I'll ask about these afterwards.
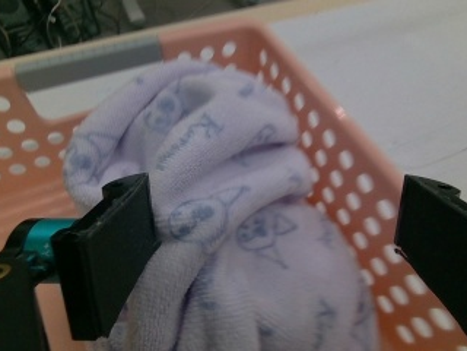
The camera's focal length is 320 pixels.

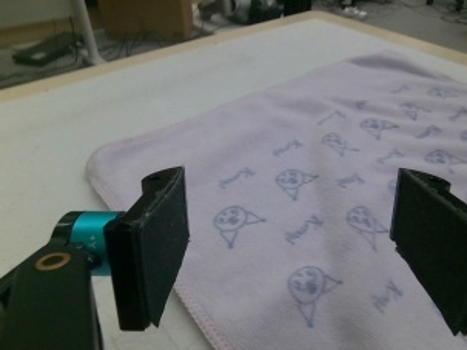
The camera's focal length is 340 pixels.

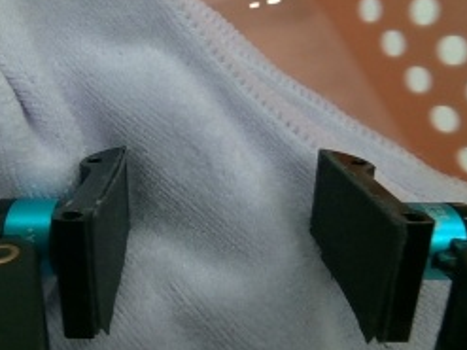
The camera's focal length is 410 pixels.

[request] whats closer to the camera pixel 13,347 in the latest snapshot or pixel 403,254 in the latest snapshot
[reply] pixel 13,347 in the latest snapshot
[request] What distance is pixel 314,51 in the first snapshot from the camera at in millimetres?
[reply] 327 millimetres
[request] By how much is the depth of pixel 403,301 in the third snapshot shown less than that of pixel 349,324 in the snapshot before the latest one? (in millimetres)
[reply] 74 millimetres
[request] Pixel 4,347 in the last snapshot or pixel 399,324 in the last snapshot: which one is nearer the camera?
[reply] pixel 4,347 in the last snapshot
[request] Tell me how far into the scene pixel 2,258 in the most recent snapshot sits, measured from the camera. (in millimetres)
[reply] 63 millimetres
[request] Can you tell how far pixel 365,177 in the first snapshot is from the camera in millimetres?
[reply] 146 millimetres
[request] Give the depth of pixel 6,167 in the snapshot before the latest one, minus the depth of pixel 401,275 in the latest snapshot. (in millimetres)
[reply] 166 millimetres
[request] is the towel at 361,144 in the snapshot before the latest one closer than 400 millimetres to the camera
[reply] yes
